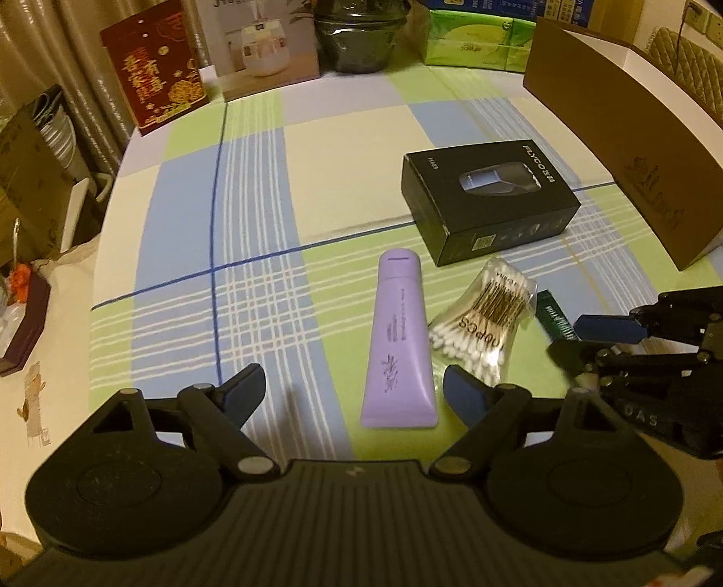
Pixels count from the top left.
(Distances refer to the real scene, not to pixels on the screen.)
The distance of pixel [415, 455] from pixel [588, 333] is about 14 centimeters.
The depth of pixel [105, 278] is 25 centimeters.
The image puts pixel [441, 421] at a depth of 18 centimeters.
